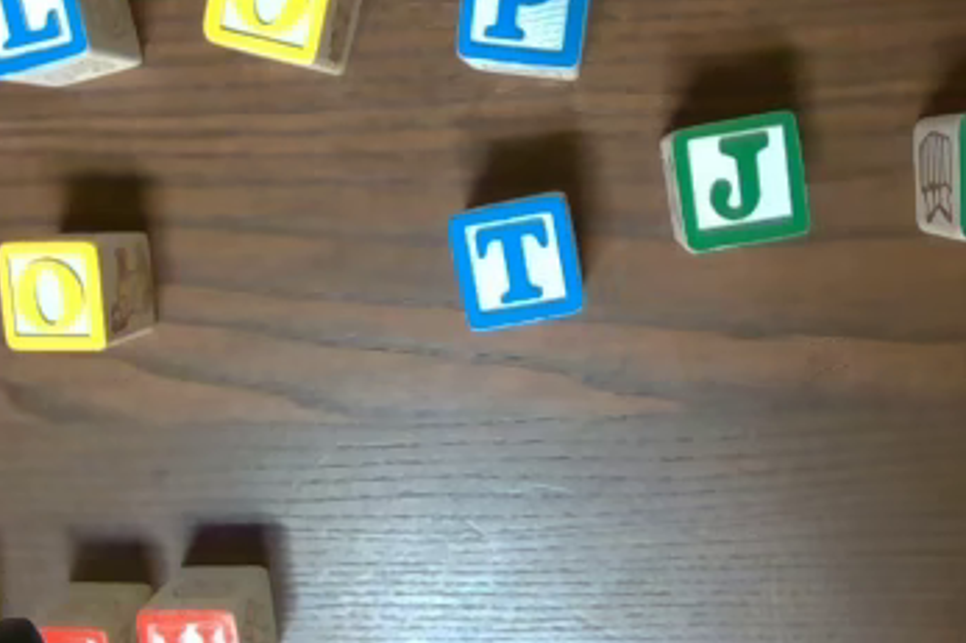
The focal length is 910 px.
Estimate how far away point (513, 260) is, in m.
0.228
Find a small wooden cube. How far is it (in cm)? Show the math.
Position in the image: (210, 638)
Edges: (140, 637), (276, 637)
Apparent span = 276 - 140 = 136 px
True span ≈ 4.1 cm
Distance = focal length · true span / apparent span = 910 · 4.1 / 136 = 27.4 cm
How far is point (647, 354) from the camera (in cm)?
25.9
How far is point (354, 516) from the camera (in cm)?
27.9
